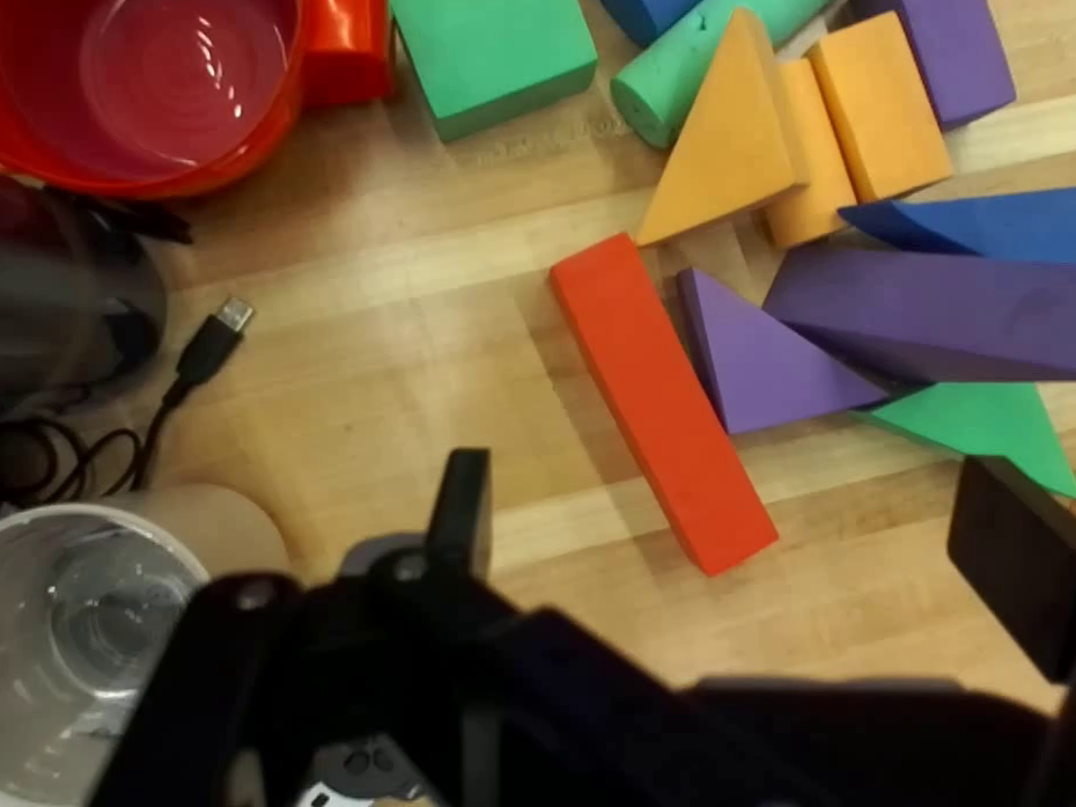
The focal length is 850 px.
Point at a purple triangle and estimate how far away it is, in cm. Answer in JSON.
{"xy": [783, 373], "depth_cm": 36.7}
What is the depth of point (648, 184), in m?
0.402
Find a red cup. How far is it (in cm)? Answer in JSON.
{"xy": [175, 78], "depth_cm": 37.6}
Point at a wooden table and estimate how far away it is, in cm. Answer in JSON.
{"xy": [383, 334], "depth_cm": 39.3}
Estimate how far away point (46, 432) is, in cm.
38.1
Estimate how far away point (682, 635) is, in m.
0.402
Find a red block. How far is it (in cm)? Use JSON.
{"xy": [662, 402], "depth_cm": 36.4}
